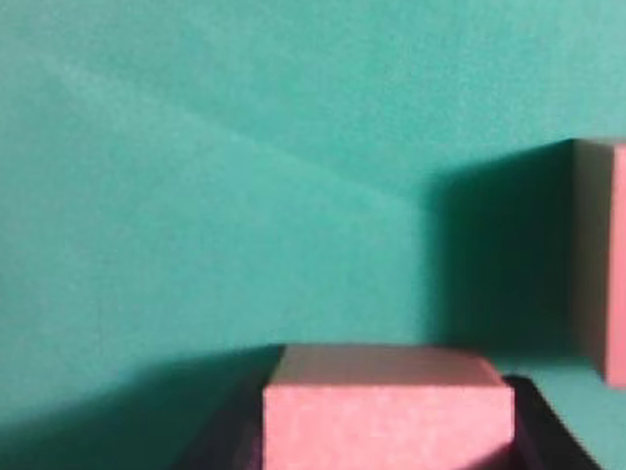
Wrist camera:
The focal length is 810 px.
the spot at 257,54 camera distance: 12.9 cm
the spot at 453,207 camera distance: 12.8 cm
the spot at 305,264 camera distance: 13.3 cm
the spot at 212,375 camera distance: 13.8 cm
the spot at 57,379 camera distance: 14.3 cm
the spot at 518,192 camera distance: 12.5 cm
